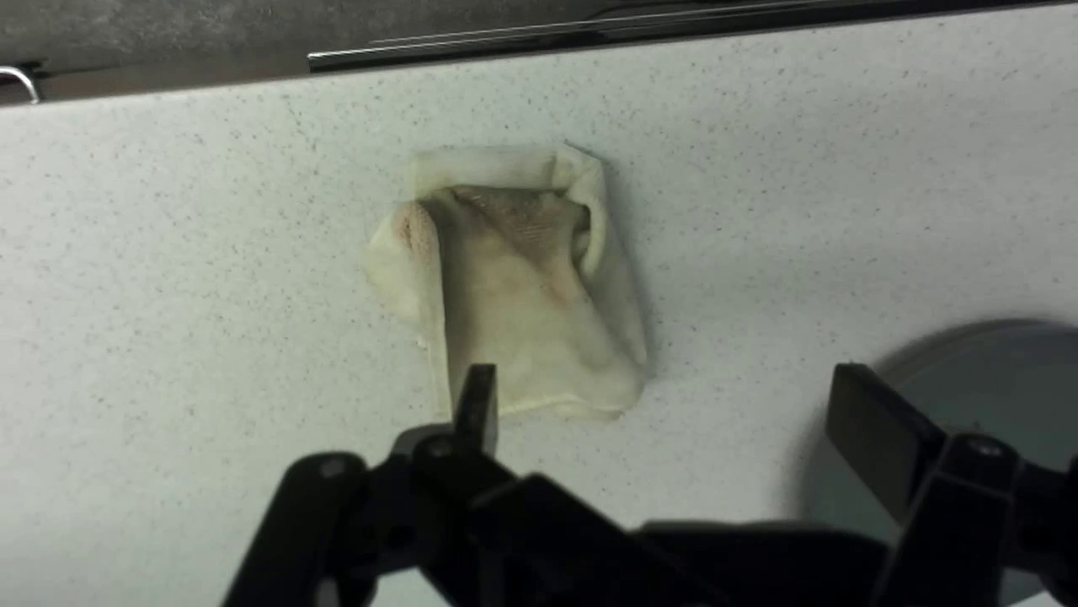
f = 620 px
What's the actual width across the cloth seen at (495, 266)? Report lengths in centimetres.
14.4 centimetres
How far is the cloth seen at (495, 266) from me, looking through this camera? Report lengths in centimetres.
32.4 centimetres
